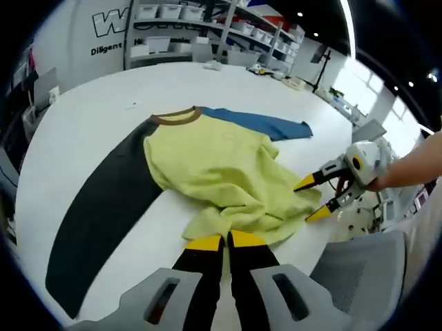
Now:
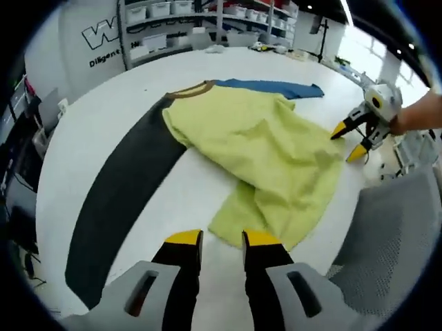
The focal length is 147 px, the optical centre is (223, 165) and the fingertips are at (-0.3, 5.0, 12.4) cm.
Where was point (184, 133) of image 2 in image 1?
[162, 171]
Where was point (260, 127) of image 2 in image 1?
[238, 172]
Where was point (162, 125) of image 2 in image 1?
[142, 156]
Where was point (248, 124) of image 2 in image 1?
[227, 166]
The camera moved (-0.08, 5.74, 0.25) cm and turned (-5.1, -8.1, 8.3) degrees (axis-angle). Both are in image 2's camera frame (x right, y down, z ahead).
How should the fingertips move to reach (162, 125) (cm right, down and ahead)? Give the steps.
Match in image 1: (142, 156)
Lens distortion: too large to triangulate
Depth by eye ≈ 25.6 cm
Right of the camera ≈ -11.7 cm
Down from the camera ≈ -7.6 cm
From the fingertips = (right, down, depth) − fingertips = (-11.7, -7.6, 25.6) − (-0.3, 5.0, 12.4) = (-11.4, -12.6, 13.2) cm
Between the fingers? no
